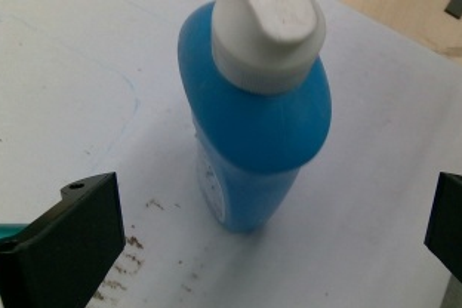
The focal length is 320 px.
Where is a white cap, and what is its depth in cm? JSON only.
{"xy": [268, 31], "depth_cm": 7.8}
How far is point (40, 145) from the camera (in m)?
0.266
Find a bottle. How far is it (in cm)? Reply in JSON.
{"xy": [253, 76], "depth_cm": 9.0}
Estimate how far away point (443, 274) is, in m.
0.266
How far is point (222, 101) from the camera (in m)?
0.103
